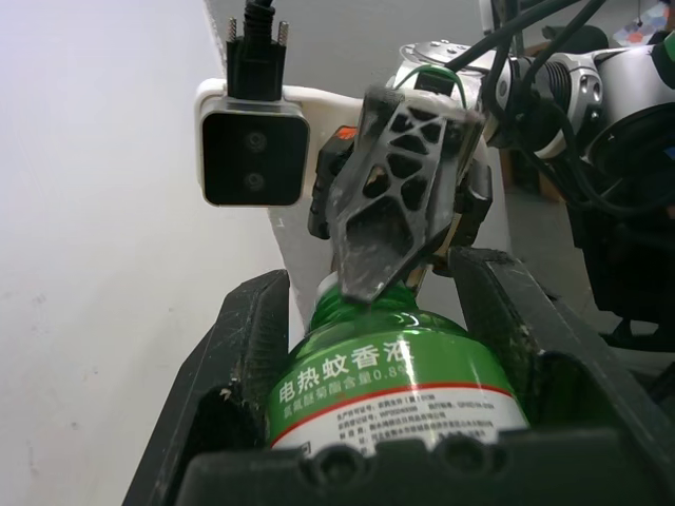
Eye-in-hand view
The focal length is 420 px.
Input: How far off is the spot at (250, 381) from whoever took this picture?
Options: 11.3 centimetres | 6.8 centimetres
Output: 6.8 centimetres
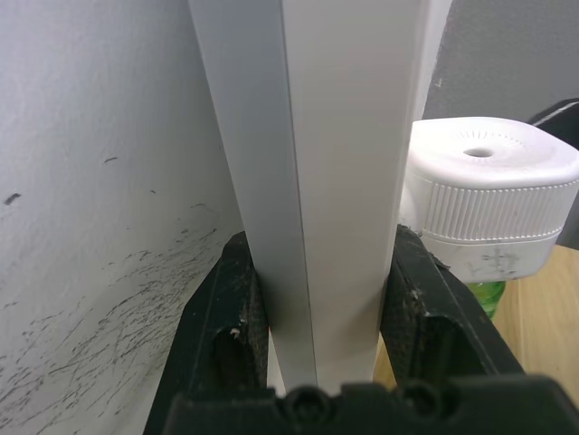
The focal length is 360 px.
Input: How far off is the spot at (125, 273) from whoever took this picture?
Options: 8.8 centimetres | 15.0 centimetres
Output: 8.8 centimetres
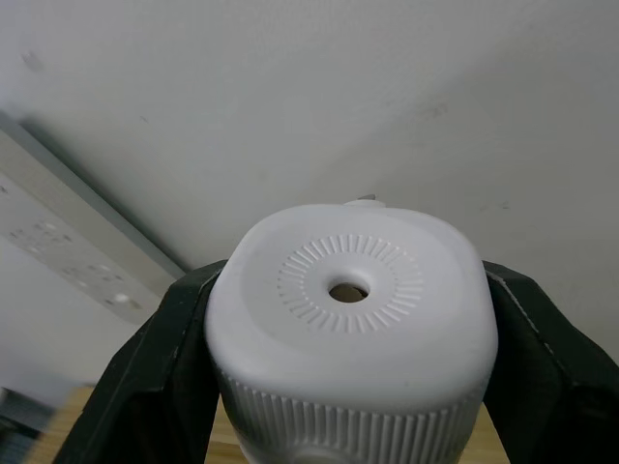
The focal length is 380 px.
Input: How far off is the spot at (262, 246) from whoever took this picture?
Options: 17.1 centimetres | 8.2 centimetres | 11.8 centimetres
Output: 8.2 centimetres
